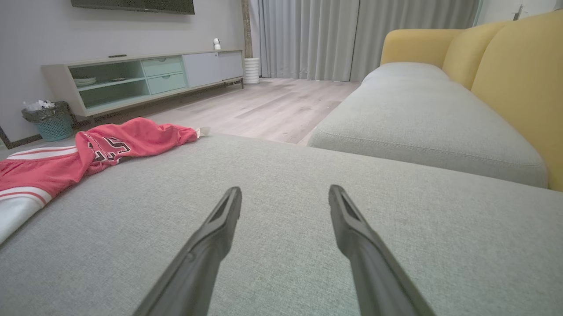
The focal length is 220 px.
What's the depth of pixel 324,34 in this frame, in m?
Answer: About 3.308 m from the camera.
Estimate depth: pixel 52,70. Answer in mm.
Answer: It's roughly 1443 mm from the lens.
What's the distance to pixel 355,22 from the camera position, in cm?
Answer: Roughly 306.9 cm.
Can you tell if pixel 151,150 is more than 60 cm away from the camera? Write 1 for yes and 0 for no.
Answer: 0
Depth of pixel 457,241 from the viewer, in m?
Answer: It's roughly 0.202 m from the lens.
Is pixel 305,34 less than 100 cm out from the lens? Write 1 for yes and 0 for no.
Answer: 0
